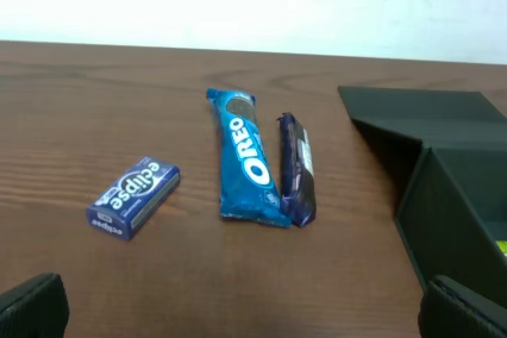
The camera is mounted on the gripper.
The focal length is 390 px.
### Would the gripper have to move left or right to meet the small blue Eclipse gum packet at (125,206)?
Left.

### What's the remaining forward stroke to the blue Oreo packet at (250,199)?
That'd be 18.5 cm.

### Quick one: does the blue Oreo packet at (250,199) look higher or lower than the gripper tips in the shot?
The blue Oreo packet at (250,199) is higher in the shot.

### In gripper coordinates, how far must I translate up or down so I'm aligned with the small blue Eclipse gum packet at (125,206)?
It's 9.2 cm down in the gripper's frame.

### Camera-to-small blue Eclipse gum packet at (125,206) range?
It's 29.7 cm away.

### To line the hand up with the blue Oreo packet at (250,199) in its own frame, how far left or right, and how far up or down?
It's 0.7 cm to the right and 8.8 cm down in the gripper's frame.

